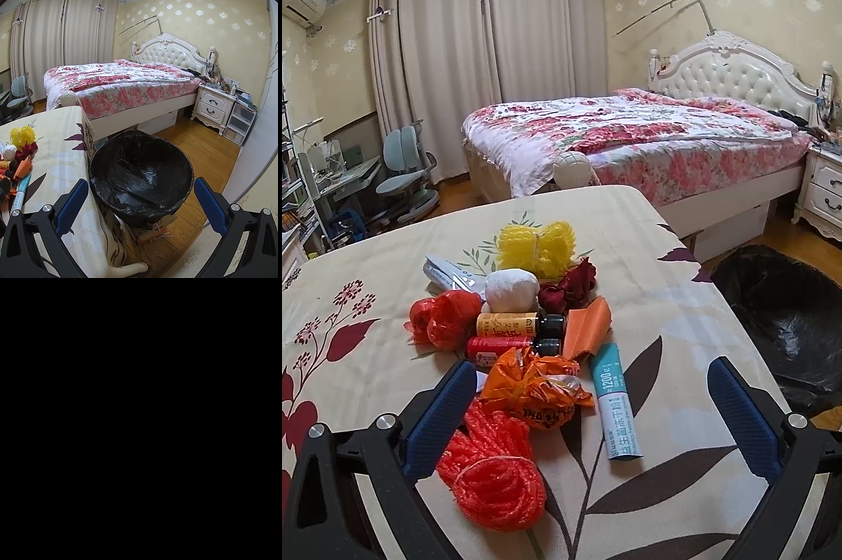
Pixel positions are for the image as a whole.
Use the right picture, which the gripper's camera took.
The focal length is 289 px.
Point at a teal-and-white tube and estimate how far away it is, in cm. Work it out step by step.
Pixel: (618, 405)
Endpoints: (597, 406), (629, 399)
Size in the image = √((629 − 597)² + (406 − 399)²) = 33 px
True size ≈ 2.0 cm
Distance from the camera = focal length × true size ÷ size in the image = 289 × 2.0 ÷ 33 = 17.5 cm
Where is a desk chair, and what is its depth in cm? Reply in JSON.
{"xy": [406, 167], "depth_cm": 196.8}
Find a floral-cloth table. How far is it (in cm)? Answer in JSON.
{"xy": [359, 270], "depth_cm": 33.1}
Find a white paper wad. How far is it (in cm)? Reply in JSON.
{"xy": [513, 290], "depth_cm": 21.5}
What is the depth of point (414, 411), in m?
0.070
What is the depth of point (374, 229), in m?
1.938
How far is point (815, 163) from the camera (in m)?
1.241
